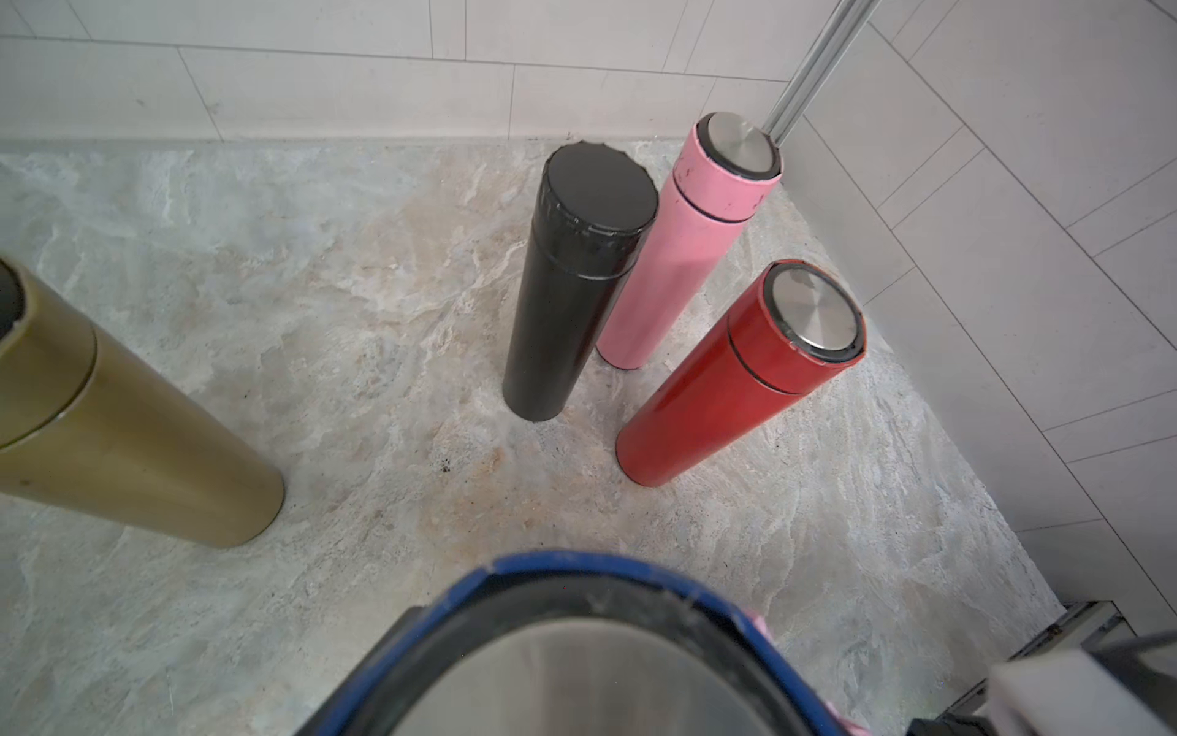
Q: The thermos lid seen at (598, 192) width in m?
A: 0.06
